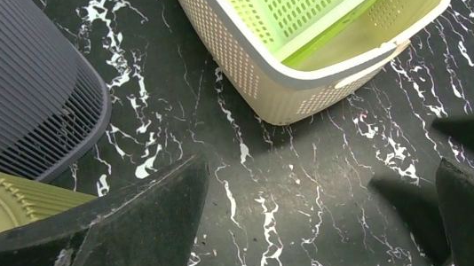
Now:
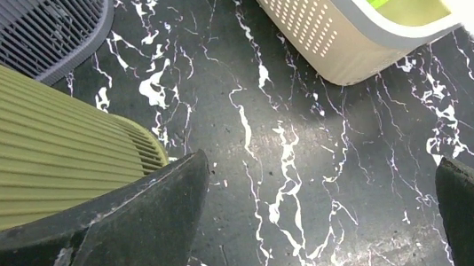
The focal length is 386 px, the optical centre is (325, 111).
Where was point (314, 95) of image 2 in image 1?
[290, 166]
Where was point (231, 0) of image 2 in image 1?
[213, 88]
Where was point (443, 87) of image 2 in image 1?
[403, 149]
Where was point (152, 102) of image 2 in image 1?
hidden
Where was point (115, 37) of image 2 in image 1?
[113, 129]
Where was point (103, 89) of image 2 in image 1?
[103, 176]
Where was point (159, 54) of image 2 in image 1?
[152, 141]
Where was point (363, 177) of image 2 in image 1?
[338, 236]
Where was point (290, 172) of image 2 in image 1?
[272, 237]
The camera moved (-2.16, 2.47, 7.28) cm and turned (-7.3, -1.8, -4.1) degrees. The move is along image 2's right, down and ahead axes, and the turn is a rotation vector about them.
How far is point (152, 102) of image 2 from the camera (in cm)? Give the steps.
Match in image 1: hidden, so can't triangulate
Estimated depth: about 43.0 cm
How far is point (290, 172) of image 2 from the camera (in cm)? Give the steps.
Match in image 1: (272, 237)
Lens distortion: small
With the camera's turn undone = (272, 237) rotated by (7.3, 1.8, 4.1) degrees = (279, 181)
Shift in x = 279 - 290 = -11 px
Pixels from centre = 279 - 325 = -46 px
Depth = (focal length * move right - pixels from centre * move ahead) / shift = (386 * (-2.16) - (-46) * 7.28) / (-11) = (-833.76 - (-334.88)) / (-11) = -498.88 / (-11) = 45.4 cm
